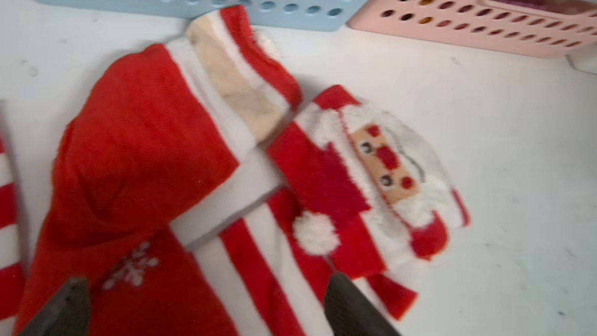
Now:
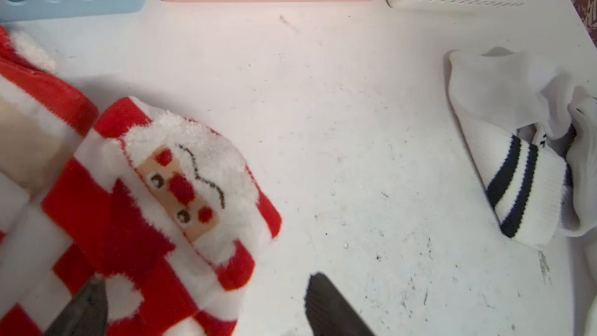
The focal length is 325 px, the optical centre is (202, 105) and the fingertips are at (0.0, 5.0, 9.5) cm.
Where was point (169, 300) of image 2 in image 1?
[360, 252]
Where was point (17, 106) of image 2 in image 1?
[248, 82]
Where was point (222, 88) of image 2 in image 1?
[398, 106]
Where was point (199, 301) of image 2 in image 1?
[388, 261]
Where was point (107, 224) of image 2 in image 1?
[318, 173]
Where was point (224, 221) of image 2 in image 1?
[424, 192]
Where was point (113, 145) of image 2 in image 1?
[331, 114]
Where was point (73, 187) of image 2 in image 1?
[293, 140]
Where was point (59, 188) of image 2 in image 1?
[281, 139]
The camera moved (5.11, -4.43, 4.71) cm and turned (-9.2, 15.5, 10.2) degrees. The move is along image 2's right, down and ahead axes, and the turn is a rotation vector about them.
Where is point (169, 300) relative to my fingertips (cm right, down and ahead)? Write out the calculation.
In image 1: (360, 252)
Lens distortion: small
Corrected for the turn = (360, 252) rotated by (9.2, -15.5, -10.2) degrees = (273, 164)
Disparity in y = 164 − 300 = -136 px
Pixels from centre = 164 − 105 = 59 px
Depth = (focal length × move down − pixels from centre × move ahead) ÷ disparity = (325 × (-4.43) − 59 × 4.71) ÷ (-136) = (-1439.75 − 277.89) ÷ (-136) = -1717.64 ÷ (-136) = 12.6 cm
Right of the camera ≈ -1.3 cm
Down from the camera ≈ 7.1 cm
From the fingertips = (right, down, depth) − fingertips = (-1.3, 7.1, 12.6) − (0.0, 5.0, 9.5) = (-1.3, 2.1, 3.1) cm
If I closed now, would that point be between the fingertips? no
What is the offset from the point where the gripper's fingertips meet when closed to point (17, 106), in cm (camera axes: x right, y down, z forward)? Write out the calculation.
In image 1: (248, 82)
Lens distortion: small
Corrected for the turn = (248, 82) rotated by (9.2, -15.5, -10.2) degrees = (150, 28)
Disparity in x = 150 − 17 = 133 px
Pixels from centre = 150 − 202 = -52 px
Depth = (focal length × move right − pixels from centre × move ahead) ÷ disparity = (325 × 5.11 − (-52) × 4.71) ÷ 133 = (1660.75 − (-244.92)) ÷ 133 = 1905.67 ÷ 133 = 14.3 cm
Right of the camera = (x − centre x) × depth ÷ focal length = (17 − 202) × 14.3 ÷ 325 = -8.1 cm
Down from the camera = (y − centre y) × depth ÷ focal length = (106 − 105) × 14.3 ÷ 325 = 0.0 cm
From the fingertips = (right, down, depth) − fingertips = (-8.1, 0.0, 14.3) − (0.0, 5.0, 9.5) = (-8.1, -5.0, 4.8) cm
If I closed now, would that point be between the fingertips? no
